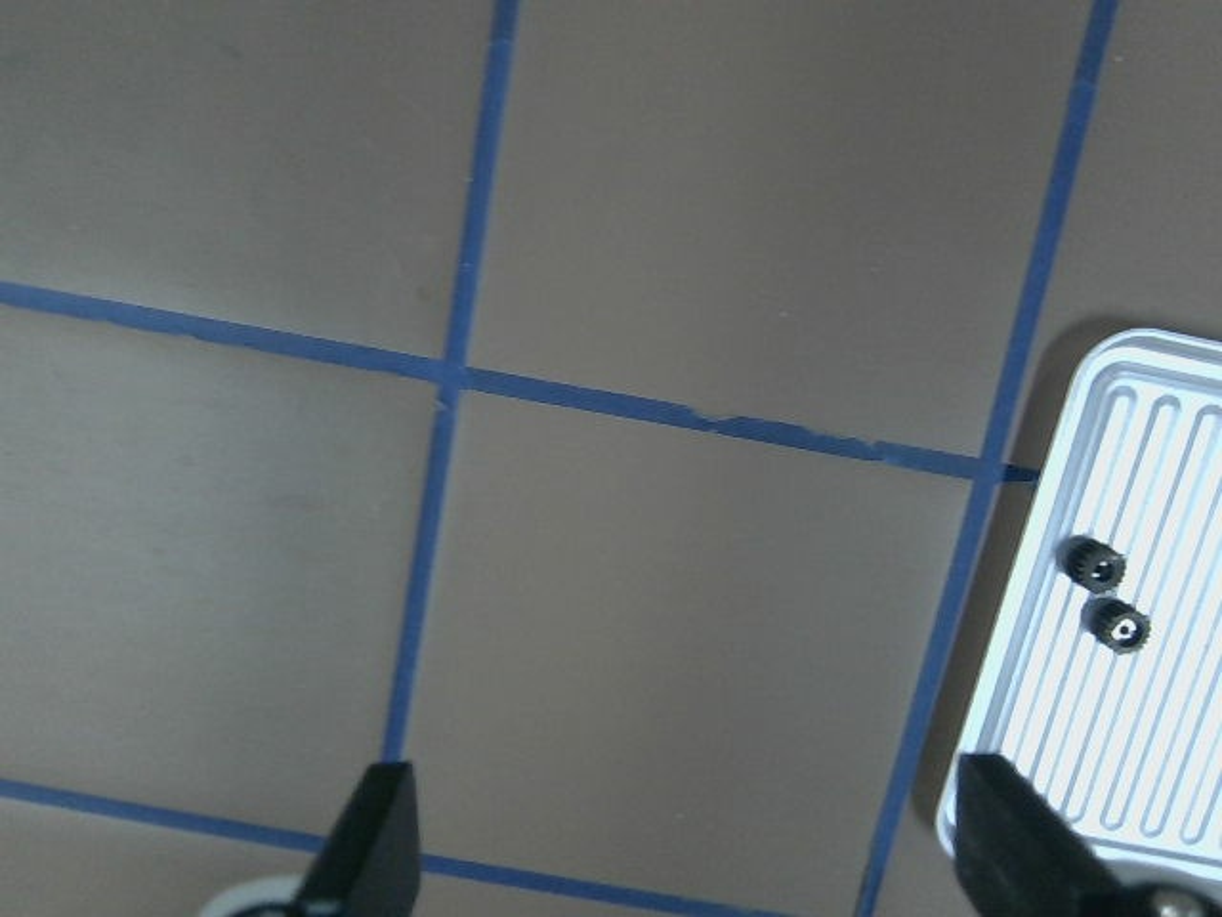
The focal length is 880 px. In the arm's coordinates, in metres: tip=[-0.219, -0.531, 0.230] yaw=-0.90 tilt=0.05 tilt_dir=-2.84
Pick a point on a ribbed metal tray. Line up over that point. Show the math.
Ribbed metal tray: at (1012, 648)
Where the gripper would land: (653, 513)
Offset right in the image ≈ 0.164 m
Offset up in the image ≈ -0.065 m
Image right, in the arm's axes = (cos(yaw), sin(yaw)) = (cos(-0.90), sin(-0.90)) = (0.622, -0.783)
Image up, in the arm's axes = (-sin(yaw), cos(yaw)) = (0.783, 0.622)
Move = offset right · image right + offset up · image up = 0.164 · (0.622, -0.783) + (-0.065) · (0.783, 0.622) = (0.051, -0.169) m
Goal = tip + move = (-0.219, -0.531) + (0.051, -0.169) = (-0.168, -0.700) m
Length of the move = √(0.051² + (-0.169)²) = 0.177 m
Lined up already (within 0.02 m)? 0.177 ≥ 0.02, so no
